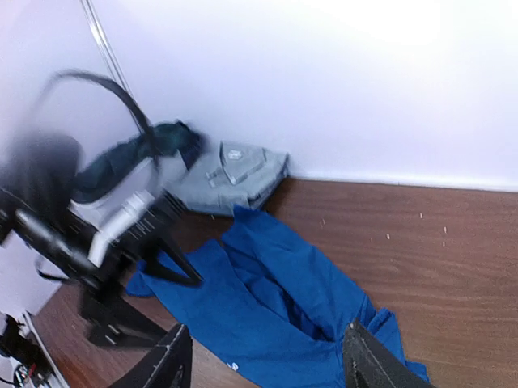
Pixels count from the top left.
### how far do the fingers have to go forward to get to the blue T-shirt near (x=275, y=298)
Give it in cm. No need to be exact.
around 24 cm

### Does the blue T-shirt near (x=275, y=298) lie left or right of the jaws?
right

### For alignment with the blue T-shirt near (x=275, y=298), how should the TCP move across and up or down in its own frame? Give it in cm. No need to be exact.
right by 2 cm / down by 22 cm

